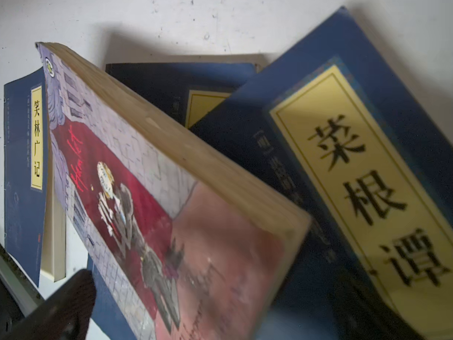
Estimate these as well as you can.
<question>Hit the navy book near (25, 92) from its left side, as seen in the image: would it move toward the picture's middle?
[A] yes
[B] no</question>
<answer>[A] yes</answer>
<question>I want a half-size crop that includes the navy book. Which half do I discard, left or right?
[A] left
[B] right</question>
<answer>[B] right</answer>
